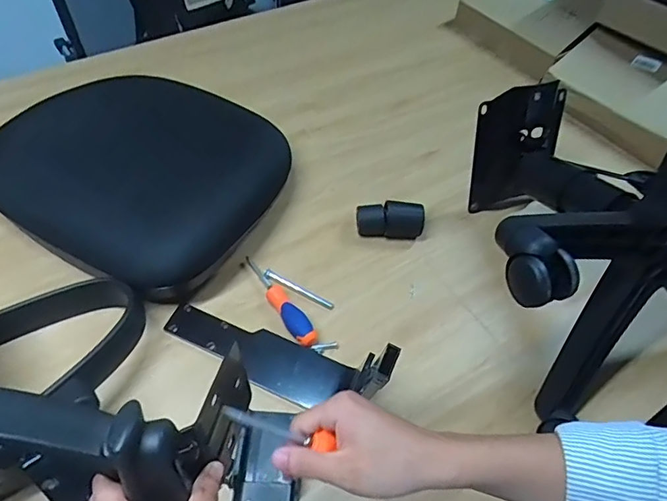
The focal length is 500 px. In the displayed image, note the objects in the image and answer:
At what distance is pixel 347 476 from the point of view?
36.0cm

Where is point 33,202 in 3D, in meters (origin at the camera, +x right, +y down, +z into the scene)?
(-0.478, -0.077, 0.795)

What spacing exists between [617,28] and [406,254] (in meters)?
0.69

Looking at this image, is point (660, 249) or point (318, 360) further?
point (318, 360)

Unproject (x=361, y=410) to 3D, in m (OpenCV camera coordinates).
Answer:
(0.021, 0.121, 0.379)

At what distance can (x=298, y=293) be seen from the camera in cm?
77.9

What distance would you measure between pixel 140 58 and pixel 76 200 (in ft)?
1.70

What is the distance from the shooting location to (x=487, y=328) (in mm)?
765

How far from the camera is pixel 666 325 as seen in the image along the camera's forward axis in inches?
30.71

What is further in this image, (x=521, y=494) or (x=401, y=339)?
(x=401, y=339)

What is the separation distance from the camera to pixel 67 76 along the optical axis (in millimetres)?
1115

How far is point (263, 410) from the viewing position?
66.7 cm

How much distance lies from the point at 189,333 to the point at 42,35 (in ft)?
5.67

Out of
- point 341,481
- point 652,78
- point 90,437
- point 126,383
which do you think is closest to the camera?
point 90,437

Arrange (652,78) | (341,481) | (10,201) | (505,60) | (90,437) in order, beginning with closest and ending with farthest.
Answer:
1. (90,437)
2. (341,481)
3. (10,201)
4. (652,78)
5. (505,60)

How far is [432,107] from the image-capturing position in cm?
114.5

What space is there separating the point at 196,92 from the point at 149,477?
75.6 centimetres

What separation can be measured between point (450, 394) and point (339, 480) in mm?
379

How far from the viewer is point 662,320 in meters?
0.77

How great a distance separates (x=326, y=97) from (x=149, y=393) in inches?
37.43

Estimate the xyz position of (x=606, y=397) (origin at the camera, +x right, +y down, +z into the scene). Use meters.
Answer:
(0.391, 0.210, 0.716)

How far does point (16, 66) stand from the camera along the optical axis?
1.98m

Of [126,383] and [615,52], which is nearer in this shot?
[126,383]
